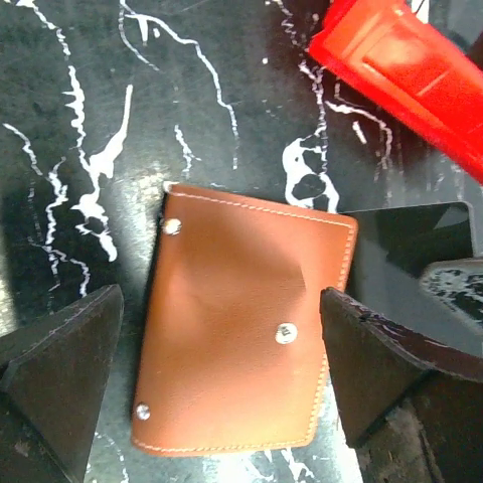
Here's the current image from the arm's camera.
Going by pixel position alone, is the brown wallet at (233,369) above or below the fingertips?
below

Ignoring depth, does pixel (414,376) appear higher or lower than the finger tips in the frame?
lower

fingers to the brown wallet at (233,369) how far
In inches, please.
1.3

